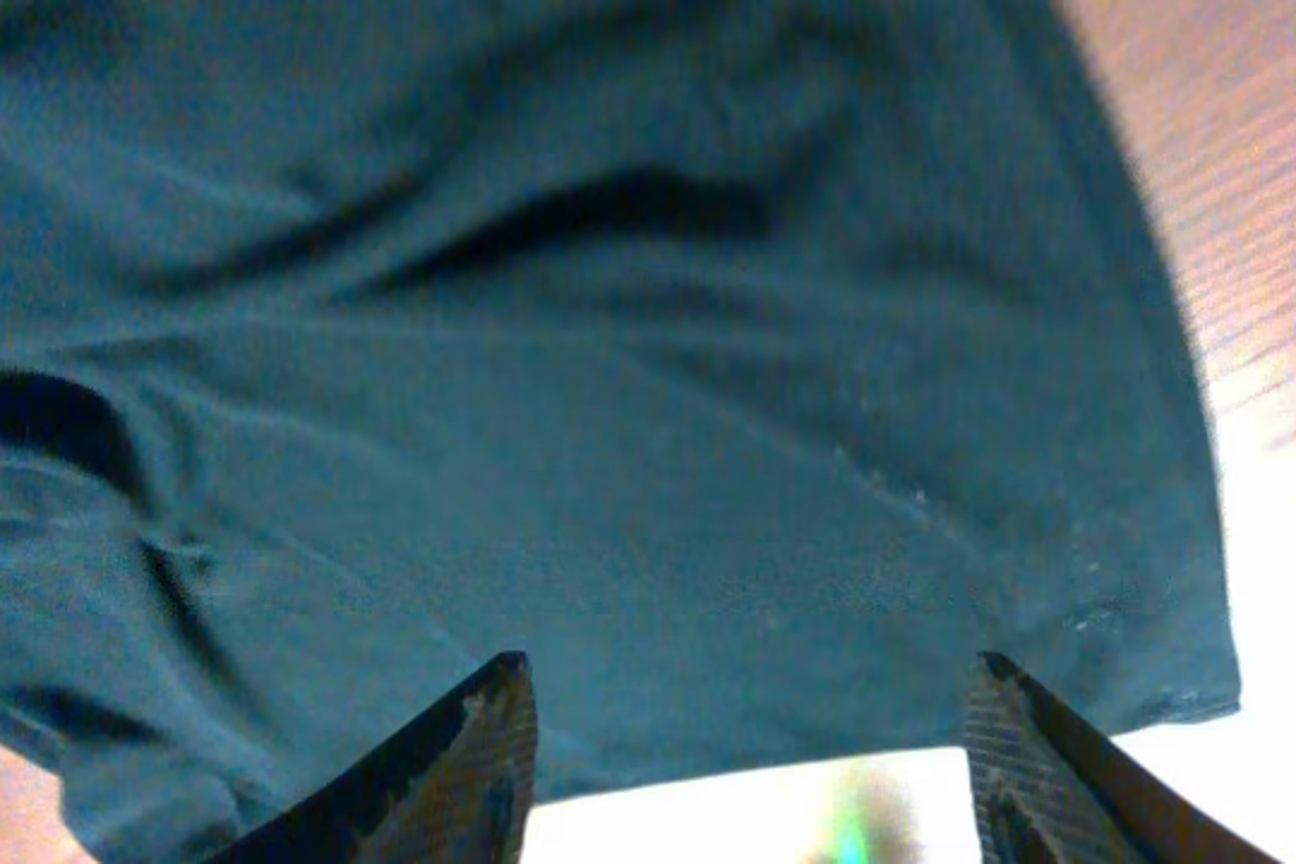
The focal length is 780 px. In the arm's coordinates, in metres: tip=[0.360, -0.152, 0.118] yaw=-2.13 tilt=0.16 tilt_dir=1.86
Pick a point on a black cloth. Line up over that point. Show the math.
Black cloth: at (589, 334)
Going straight down, the gripper lands at: (805, 307)
Gap right in the image ≈ -0.059 m
Gap up in the image ≈ -0.011 m
Image right, in the arm's axes = (cos(yaw), sin(yaw)) = (cos(-2.13), sin(-2.13)) = (-0.531, -0.848)
Image up, in the arm's axes = (-sin(yaw), cos(yaw)) = (0.848, -0.531)
Move = gap right · image right + gap up · image up = -0.059 · (-0.531, -0.848) + (-0.011) · (0.848, -0.531) = (0.022, 0.056) m
New position = tip + move = (0.360, -0.152) + (0.022, 0.056) = (0.382, -0.096) m
Length of the move = √(0.022² + 0.056²) = 0.060 m
Lined up before the move (within 0.02 m)? 0.060 ≥ 0.02, so no
